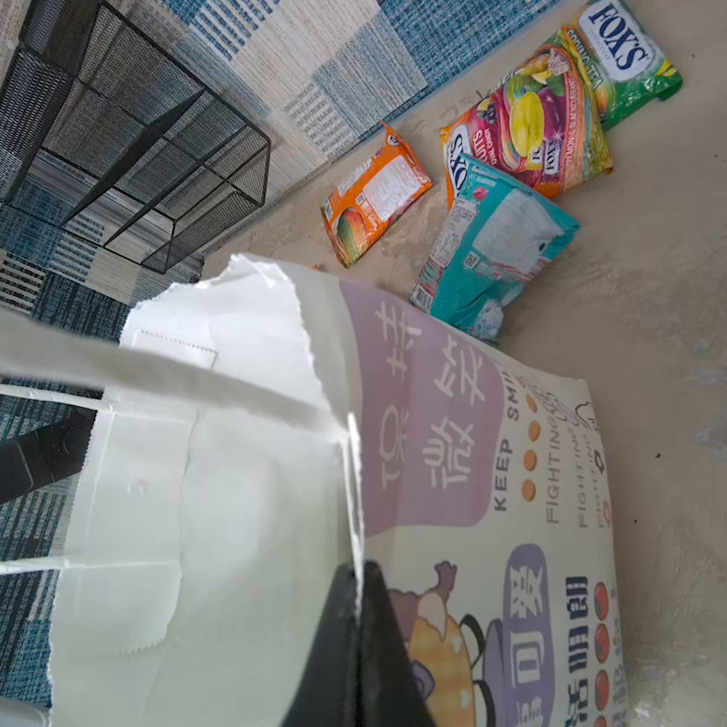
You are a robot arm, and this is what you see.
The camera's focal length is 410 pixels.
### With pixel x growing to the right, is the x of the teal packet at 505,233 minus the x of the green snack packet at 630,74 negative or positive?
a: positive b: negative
b

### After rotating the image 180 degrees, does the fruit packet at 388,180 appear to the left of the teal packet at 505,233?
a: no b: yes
a

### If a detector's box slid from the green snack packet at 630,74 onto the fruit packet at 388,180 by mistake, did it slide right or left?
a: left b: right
a

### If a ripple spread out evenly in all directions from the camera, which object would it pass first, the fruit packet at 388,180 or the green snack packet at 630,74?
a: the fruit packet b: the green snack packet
b

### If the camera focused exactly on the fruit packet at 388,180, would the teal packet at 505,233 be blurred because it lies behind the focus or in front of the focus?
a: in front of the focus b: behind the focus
a

